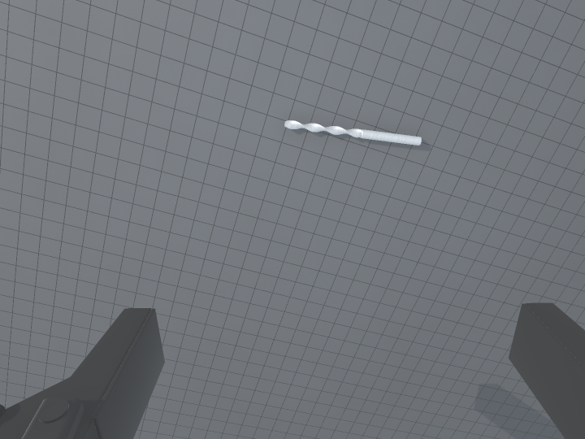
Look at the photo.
[request] Let me know whether the spot at pixel [326, 142] is farther from the camera than 200 millimetres. Answer in JSON.
[reply] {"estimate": false}
[request] closer to camera: the spot at pixel [512, 231] or the spot at pixel [447, 386]? Answer in JSON.
[reply] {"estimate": "spot at pixel [512, 231]"}
[request] Estimate how far from the lens the spot at pixel [95, 123] is. [millimetres] Answer in JSON.
[reply] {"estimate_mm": 165}
[request] What's the spatial distance between the spot at pixel [447, 386] and the spot at pixel [512, 231], in millimetres? Answer in JSON.
[reply] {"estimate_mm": 101}
[request] Distance of the spot at pixel [171, 397] from the lens, in millimetres? Answer in JSON.
[reply] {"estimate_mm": 224}
[request] distance from camera to the spot at pixel [62, 10], in millimetres? Answer in JSON.
[reply] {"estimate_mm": 149}
